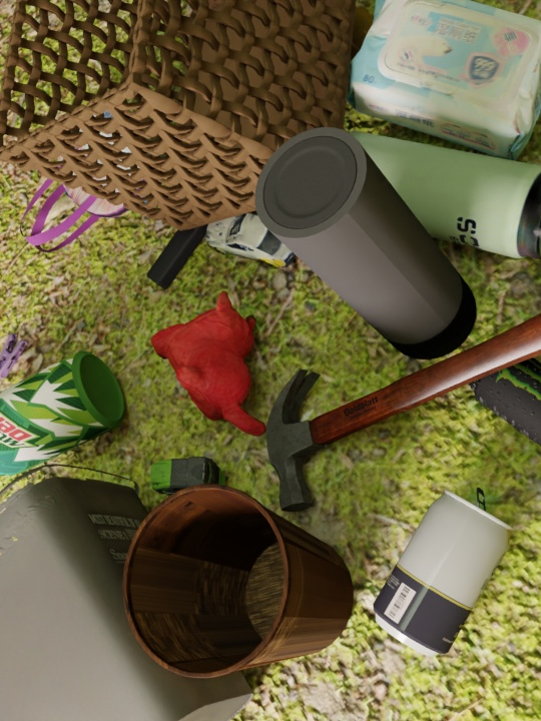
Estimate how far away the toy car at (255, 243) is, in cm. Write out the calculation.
Opposite edges: (205, 232), (294, 256)
Real size across the line of sight: about 8.9 cm
Size in pixels = sqrt((294 - 205)^2 + (256 - 232)^2) = 92 px
Focal length: about 920 px
Distance from the camera = focal length * real size / size in pixels = 920 * 8.9 / 92 = 89.0 cm
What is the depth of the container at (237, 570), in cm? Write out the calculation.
Opposite edges: (123, 582), (352, 582)
Real size across the line of sight: about 17.7 cm
Size in pixels = 352 - 123 = 229 px
Distance from the camera = focal length * real size / size in pixels = 920 * 17.7 / 229 = 71.1 cm
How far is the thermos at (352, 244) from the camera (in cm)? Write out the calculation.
Opposite edges: (277, 149), (466, 338)
Real size across the line of sight: about 20.4 cm
Size in pixels = sqrt((466 - 277)^2 + (338 - 149)^2) = 267 px
Distance from the camera = focal length * real size / size in pixels = 920 * 20.4 / 267 = 70.3 cm
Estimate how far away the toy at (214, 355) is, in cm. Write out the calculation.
Opposite edges: (180, 323), (263, 434)
Real size across the line of sight: about 12.5 cm
Size in pixels = sqrt((263 - 180)^2 + (434 - 323)^2) = 139 px
Distance from the camera = focal length * real size / size in pixels = 920 * 12.5 / 139 = 82.7 cm
